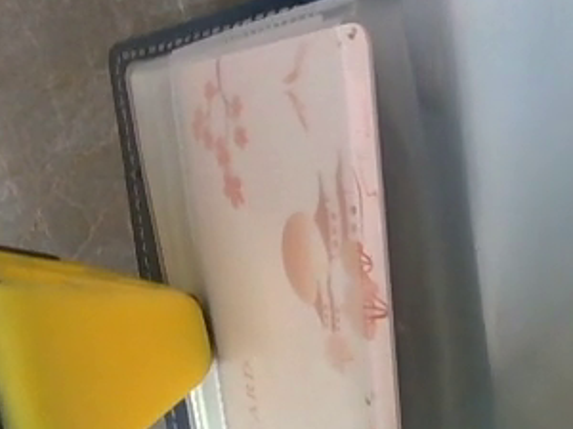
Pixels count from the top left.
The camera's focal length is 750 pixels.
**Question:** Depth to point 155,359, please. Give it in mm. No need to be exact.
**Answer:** 127 millimetres

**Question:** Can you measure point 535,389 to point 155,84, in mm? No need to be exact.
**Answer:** 87 millimetres

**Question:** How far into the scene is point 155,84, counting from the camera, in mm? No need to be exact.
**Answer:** 142 millimetres

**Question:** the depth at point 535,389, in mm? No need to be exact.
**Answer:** 96 millimetres

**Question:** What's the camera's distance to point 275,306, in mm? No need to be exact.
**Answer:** 114 millimetres

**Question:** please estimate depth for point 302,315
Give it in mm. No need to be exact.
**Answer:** 107 millimetres

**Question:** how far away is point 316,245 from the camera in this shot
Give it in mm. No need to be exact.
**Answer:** 101 millimetres

